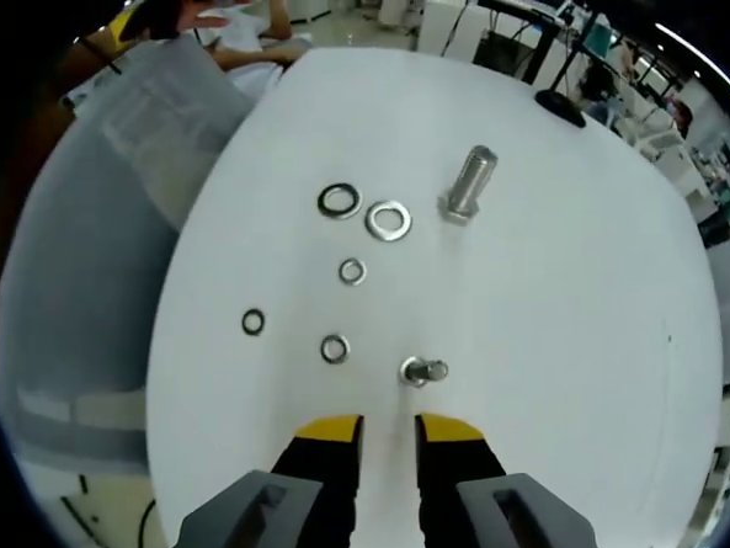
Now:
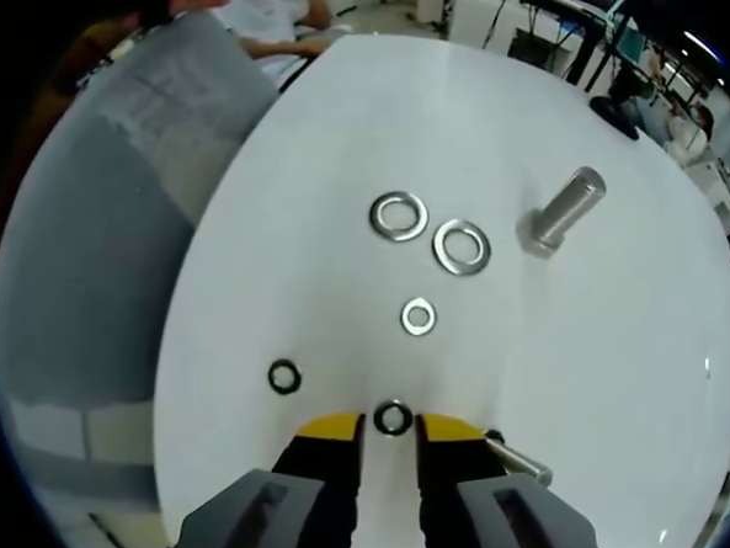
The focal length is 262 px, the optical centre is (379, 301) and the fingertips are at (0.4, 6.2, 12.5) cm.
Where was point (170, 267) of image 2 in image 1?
[156, 268]
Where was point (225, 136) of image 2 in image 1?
[206, 147]
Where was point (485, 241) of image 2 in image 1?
[408, 214]
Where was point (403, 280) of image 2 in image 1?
[342, 247]
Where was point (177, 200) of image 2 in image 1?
[160, 205]
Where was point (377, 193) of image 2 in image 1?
[324, 185]
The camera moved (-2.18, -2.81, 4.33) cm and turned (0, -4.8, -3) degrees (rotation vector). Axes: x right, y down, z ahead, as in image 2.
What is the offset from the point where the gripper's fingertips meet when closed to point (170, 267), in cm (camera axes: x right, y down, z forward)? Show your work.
In image 1: (156, 268)
Lens distortion: too large to triangulate
Depth ≈ 16.1 cm
Right of the camera ≈ -16.9 cm
Down from the camera ≈ -2.7 cm
From the fingertips = (right, down, depth) - fingertips = (-16.9, -2.7, 16.1) - (0.4, 6.2, 12.5) = (-17.3, -8.9, 3.6) cm
Is that point where the fingertips would close? no
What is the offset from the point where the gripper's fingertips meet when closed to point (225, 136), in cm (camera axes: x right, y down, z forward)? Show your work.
In image 1: (206, 147)
Lens distortion: too large to triangulate
Depth ≈ 17.6 cm
Right of the camera ≈ -14.3 cm
Down from the camera ≈ -15.4 cm
From the fingertips = (right, down, depth) - fingertips = (-14.3, -15.4, 17.6) - (0.4, 6.2, 12.5) = (-14.7, -21.6, 5.1) cm
Is that point where the fingertips would close? no
